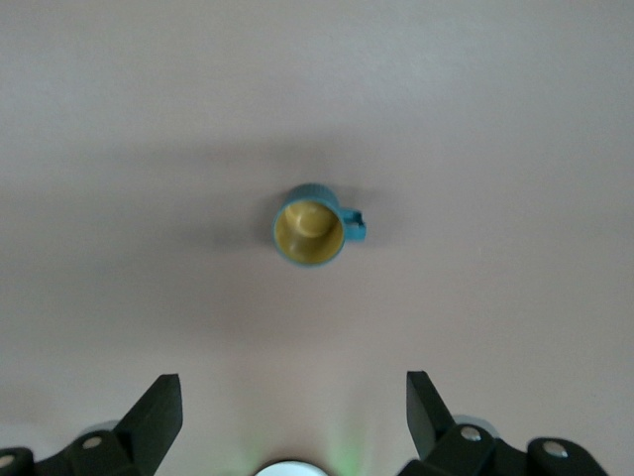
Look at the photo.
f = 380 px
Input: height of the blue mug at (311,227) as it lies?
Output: It stands 2.3 inches high.
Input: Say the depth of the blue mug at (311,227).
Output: Its depth is about 20.5 inches.
